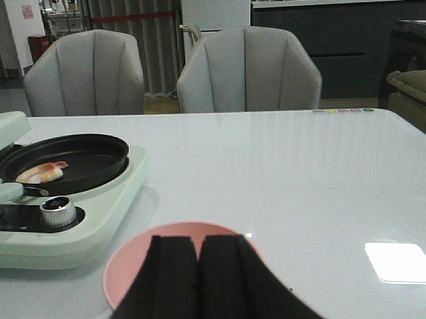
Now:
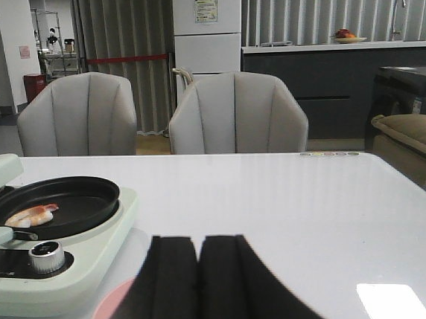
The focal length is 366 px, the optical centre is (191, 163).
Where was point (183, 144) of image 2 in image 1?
[192, 103]
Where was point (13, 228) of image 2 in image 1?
[23, 184]
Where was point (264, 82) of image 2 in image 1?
[276, 36]
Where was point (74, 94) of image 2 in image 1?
[79, 53]
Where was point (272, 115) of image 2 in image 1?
[284, 72]
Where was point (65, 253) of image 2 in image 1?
[76, 208]
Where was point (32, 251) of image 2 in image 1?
[43, 206]
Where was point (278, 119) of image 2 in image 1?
[290, 76]
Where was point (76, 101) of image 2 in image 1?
[81, 60]
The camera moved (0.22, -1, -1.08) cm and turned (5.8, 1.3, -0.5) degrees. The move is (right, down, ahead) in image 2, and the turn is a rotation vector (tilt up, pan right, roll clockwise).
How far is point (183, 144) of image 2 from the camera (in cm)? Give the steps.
Match in image 1: (192, 103)
Lens distortion: small
Without the rotation = (192, 103) rotated by (-5.8, -1.3, 0.5) degrees = (184, 141)
Parallax in y = 141 - 144 = -3 px, too small to triangulate
Estimated depth ≈ 132.2 cm
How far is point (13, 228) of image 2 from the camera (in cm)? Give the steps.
Match in image 1: (23, 184)
Lens distortion: small
Without the rotation = (23, 184) rotated by (-5.8, -1.3, 0.5) degrees = (11, 220)
Parallax in y = 220 - 228 = -8 px, too small to triangulate
Estimated depth ≈ 43.5 cm
